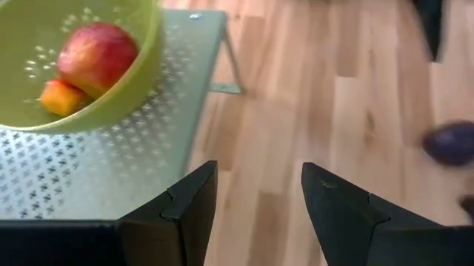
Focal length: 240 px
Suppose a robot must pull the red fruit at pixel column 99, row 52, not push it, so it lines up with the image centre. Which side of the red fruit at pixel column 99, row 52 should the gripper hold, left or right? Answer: right
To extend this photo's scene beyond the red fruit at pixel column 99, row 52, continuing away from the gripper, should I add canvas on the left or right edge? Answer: left
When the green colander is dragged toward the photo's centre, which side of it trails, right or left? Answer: left
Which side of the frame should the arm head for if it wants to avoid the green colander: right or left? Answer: right
